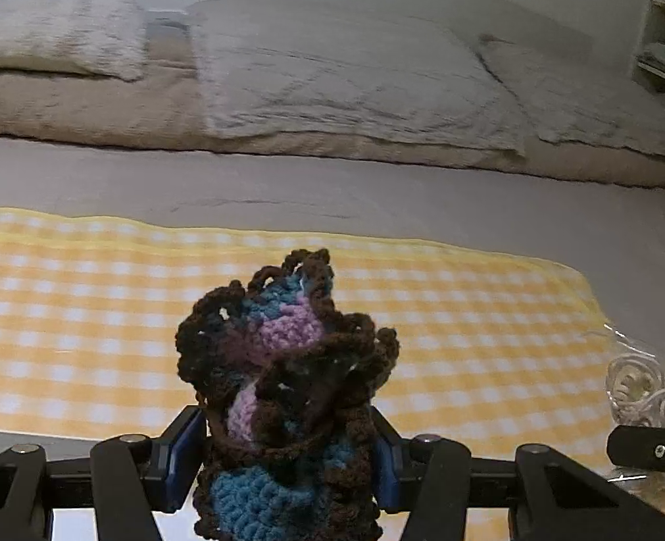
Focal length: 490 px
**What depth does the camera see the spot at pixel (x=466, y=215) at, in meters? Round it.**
0.80 m

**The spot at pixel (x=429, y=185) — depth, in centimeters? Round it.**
88 cm

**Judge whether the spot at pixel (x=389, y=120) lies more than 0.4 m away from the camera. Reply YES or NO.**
YES

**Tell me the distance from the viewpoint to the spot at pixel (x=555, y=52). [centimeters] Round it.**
134 cm

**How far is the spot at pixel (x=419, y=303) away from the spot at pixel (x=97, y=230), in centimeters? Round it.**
39 cm

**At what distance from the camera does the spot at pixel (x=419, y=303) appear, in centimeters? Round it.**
55 cm

